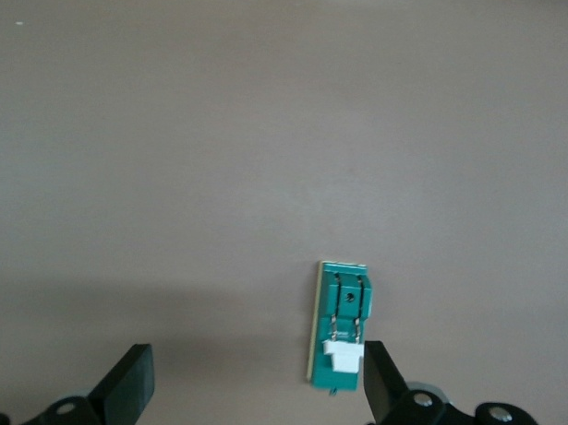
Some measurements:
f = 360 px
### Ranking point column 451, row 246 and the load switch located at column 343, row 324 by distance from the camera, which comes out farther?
I'd go with point column 451, row 246.

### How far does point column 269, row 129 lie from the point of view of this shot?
The camera is 37.5 centimeters from point column 269, row 129.

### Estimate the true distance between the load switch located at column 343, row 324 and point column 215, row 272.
13.4 centimeters

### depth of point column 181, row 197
I'd estimate 36.0 centimeters.

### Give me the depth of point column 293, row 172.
Estimated at 37.5 centimeters.

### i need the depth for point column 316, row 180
Somewhere near 37.7 centimeters.

